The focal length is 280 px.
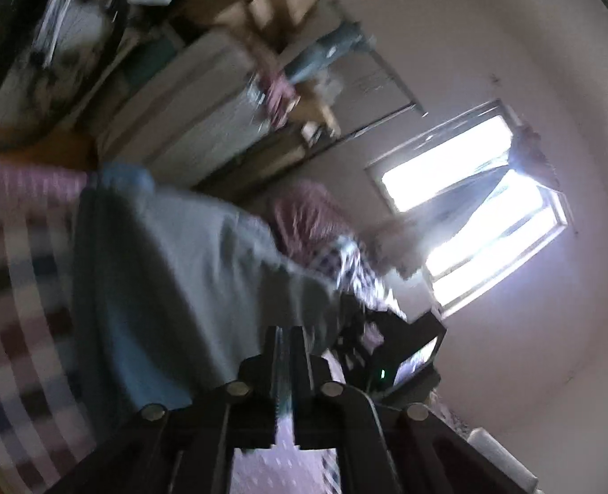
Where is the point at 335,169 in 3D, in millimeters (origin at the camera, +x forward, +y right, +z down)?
(1480, 179, -430)

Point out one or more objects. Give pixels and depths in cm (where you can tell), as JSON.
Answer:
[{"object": "grey-blue garment", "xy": [164, 276], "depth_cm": 18.1}, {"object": "bright window", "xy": [481, 218]}]

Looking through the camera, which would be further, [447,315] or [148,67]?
[447,315]

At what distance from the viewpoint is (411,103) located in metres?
1.222

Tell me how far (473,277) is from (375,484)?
1.753 m

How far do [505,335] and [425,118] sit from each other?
55.00 inches

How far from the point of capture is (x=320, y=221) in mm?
966

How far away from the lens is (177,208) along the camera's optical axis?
23.1cm

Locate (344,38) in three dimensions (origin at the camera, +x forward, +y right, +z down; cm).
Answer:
(101.6, 21.2, -99.4)

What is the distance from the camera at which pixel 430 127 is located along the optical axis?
1390 mm

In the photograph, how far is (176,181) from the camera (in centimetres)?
101.0

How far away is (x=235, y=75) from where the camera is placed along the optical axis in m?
0.712

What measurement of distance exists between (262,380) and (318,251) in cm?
82.9

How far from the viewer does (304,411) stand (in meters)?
0.070

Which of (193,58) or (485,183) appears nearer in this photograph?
(193,58)

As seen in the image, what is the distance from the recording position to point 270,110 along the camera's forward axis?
2.947 ft

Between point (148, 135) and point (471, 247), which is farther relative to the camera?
point (471, 247)

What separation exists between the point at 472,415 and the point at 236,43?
2.335m
